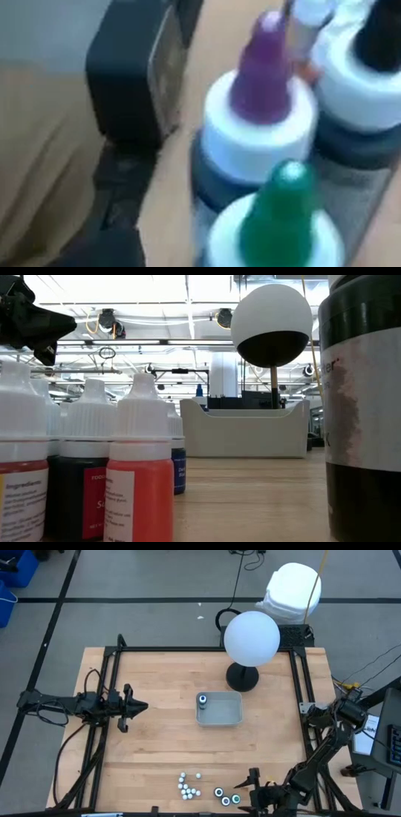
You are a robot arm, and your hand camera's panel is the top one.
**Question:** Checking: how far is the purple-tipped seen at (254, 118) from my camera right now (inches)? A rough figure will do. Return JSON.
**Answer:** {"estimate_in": 5}

